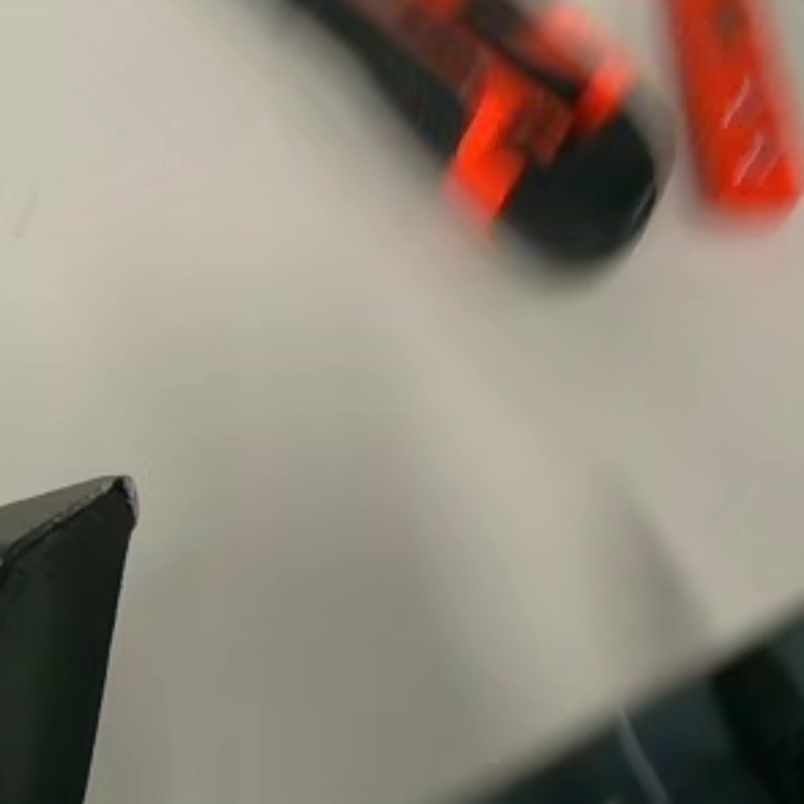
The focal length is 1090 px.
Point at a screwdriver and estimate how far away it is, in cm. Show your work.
Pixel: (745, 135)
Edge pixels: (671, 19), (756, 0)
Span in the image = √((756 − 671)² + (19 − 0)²) = 87 px
Actual span ≈ 1.6 cm
Depth = focal length × actual span / span in the image = 1090 × 1.6 / 87 = 20.0 cm
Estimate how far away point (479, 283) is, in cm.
18.4
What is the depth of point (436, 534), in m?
0.167
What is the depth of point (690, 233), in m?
0.193
